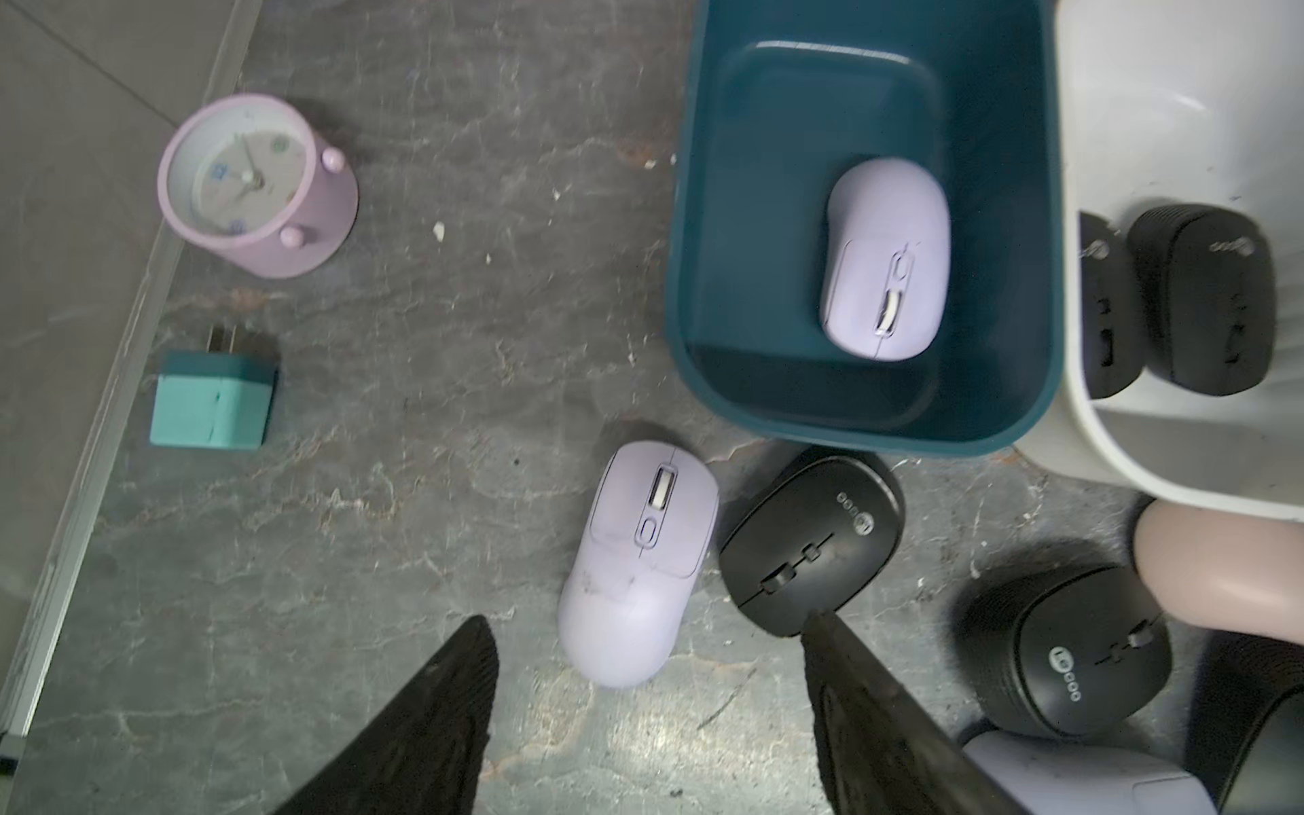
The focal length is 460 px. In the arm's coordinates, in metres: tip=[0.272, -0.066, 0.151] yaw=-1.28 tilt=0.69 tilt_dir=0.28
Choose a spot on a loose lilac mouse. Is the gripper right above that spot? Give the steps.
Loose lilac mouse: pixel (638, 563)
Going straight down, the gripper lands at: (650, 569)
Gap right in the picture ≈ -0.005 m
Gap up in the picture ≈ 0.003 m
Picture right, in the arm's axes = (cos(yaw), sin(yaw)) = (cos(-1.28), sin(-1.28)) = (0.287, -0.958)
Picture up, in the arm's axes = (-sin(yaw), cos(yaw)) = (0.958, 0.287)
Move = gap right × picture right + gap up × picture up = -0.005 × (0.287, -0.958) + 0.003 × (0.958, 0.287) = (0.001, 0.006) m
Target = tip + move = (0.272, -0.066) + (0.001, 0.006) = (0.273, -0.060) m
Length of the move = √(0.001² + 0.006²) = 0.006 m
Lined up (within 0.02 m)? 0.006 < 0.02, so yes
